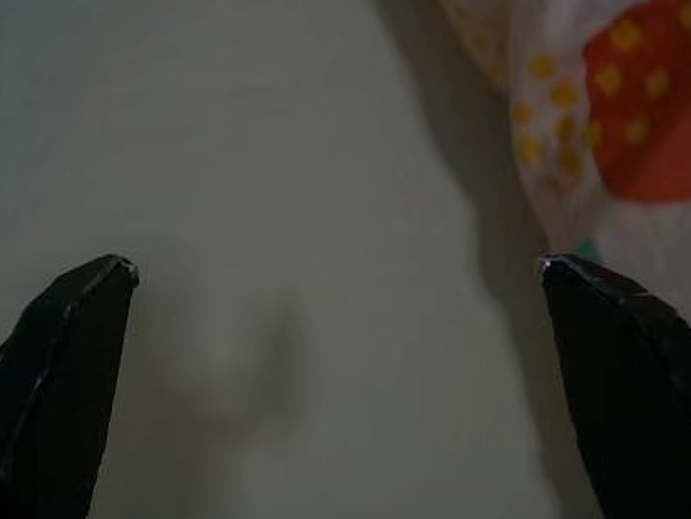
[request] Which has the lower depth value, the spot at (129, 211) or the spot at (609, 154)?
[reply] the spot at (609, 154)
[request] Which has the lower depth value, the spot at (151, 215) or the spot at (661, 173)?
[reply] the spot at (661, 173)
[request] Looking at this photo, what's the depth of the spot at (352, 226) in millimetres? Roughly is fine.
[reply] 332 mm
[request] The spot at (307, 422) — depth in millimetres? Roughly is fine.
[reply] 311 mm
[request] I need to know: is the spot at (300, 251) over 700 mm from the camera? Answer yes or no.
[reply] no
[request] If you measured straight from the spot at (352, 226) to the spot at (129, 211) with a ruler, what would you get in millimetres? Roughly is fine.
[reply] 117 mm
